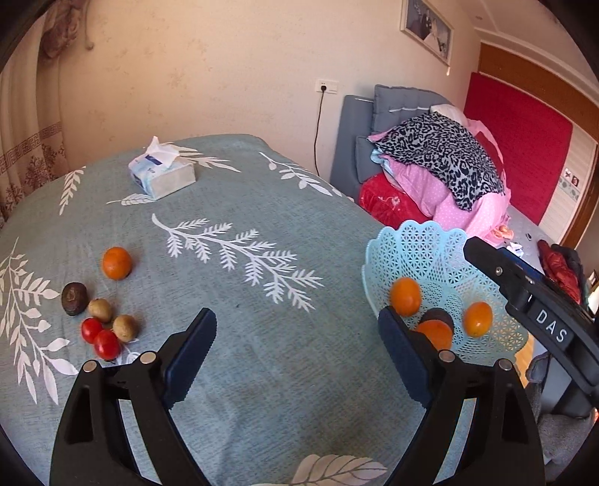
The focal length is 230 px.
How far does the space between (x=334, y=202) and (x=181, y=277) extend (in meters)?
0.26

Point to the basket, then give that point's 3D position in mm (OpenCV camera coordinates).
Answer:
(419, 247), at (165, 0, 279)

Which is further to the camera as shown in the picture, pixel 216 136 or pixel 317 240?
pixel 216 136

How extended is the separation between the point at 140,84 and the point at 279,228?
1071 mm

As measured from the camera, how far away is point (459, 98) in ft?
6.94

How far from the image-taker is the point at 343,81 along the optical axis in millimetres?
1250

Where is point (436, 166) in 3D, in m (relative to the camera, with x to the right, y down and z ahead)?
(0.766, -0.440, 1.041)

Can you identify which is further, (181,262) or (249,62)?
(249,62)

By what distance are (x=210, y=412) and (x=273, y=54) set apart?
142.7 cm

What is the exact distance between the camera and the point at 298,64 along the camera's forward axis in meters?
1.04

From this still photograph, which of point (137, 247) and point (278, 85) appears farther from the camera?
point (278, 85)

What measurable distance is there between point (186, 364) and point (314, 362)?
13.9cm

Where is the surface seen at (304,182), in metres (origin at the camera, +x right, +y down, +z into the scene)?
(0.015, -0.121, 0.423)

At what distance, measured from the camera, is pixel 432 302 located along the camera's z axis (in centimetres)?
23.8

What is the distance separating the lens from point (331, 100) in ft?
4.30

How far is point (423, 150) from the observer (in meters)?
1.16

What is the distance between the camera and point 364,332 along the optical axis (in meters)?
0.21

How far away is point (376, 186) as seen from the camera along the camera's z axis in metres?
1.41
